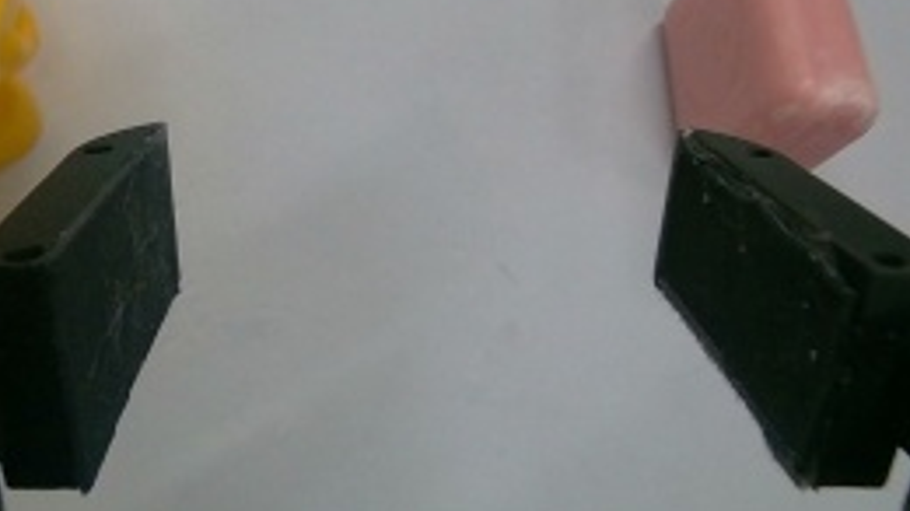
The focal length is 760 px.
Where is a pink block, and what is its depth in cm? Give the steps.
Pixel: (764, 57)
Opposite edges: (669, 73), (853, 18)
Span in pixels = √((853 − 669)² + (73 − 18)²) = 192 px
Physical span ≈ 5.4 cm
Depth = focal length × physical span / span in pixels = 760 × 5.4 / 192 = 21.4 cm
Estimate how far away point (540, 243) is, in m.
0.214
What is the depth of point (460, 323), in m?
0.197
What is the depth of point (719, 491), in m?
0.191
